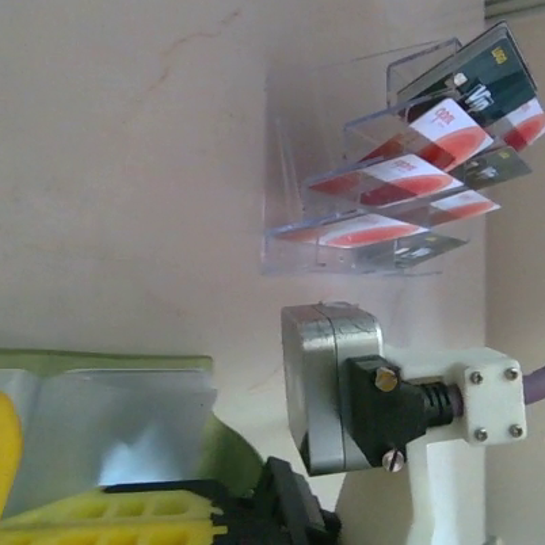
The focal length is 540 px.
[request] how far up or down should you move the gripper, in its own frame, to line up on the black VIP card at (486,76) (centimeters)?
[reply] up by 2.5 cm
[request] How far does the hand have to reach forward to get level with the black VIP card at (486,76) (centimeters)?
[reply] 18.1 cm
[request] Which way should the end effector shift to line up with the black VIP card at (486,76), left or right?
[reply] right
